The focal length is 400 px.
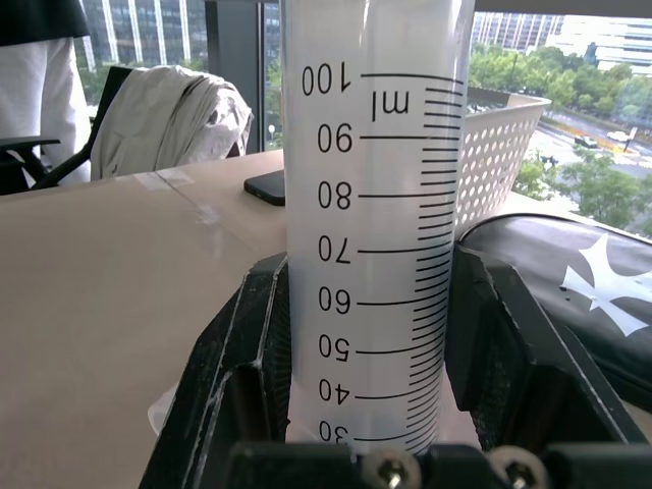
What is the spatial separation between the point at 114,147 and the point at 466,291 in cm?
110.9

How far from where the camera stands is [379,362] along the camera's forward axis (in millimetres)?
81

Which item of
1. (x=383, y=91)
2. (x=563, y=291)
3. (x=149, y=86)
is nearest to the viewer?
(x=383, y=91)

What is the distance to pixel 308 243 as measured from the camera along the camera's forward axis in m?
0.079

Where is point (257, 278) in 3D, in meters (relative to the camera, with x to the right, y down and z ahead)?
(-0.013, 0.007, 0.081)

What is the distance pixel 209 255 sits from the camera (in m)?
0.328

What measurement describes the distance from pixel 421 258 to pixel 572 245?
0.365 meters

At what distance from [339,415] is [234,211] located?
1.141 ft

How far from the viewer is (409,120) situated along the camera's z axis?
0.070 meters

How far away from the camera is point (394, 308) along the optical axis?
7.7cm

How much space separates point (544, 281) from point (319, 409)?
0.952ft

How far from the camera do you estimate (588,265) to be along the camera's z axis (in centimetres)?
33.7

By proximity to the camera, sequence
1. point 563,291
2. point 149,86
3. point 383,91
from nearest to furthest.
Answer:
point 383,91, point 563,291, point 149,86

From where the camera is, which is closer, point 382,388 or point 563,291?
point 382,388

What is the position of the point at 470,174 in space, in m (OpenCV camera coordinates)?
(0.135, -0.062, 0.364)

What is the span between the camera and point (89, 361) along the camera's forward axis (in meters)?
0.218

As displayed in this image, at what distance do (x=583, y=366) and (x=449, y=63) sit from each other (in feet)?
0.177

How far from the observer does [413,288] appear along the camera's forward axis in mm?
77

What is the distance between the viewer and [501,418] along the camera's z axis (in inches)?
2.53

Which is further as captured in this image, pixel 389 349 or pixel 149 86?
pixel 149 86

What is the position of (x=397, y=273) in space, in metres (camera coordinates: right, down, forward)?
(0.014, 0.006, 0.076)

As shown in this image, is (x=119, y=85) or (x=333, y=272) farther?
(x=119, y=85)

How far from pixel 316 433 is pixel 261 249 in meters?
0.263
